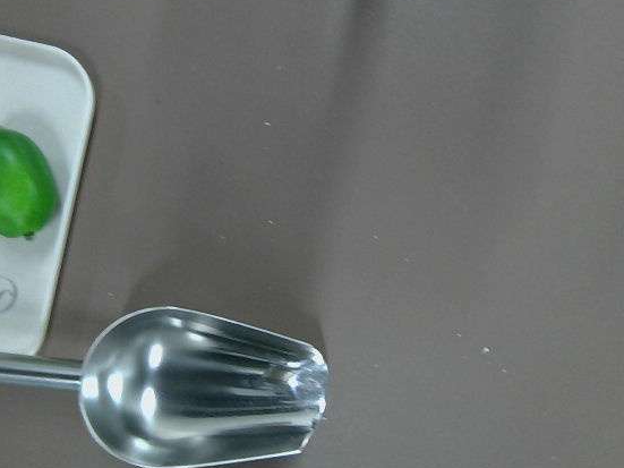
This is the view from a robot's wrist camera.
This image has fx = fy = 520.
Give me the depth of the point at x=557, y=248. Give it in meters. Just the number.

0.33

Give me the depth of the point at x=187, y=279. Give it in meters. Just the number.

0.35

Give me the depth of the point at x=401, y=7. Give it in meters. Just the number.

0.34

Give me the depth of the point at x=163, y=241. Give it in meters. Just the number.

0.35

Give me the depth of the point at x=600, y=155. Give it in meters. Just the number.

0.33

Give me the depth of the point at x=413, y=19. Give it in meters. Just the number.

0.34

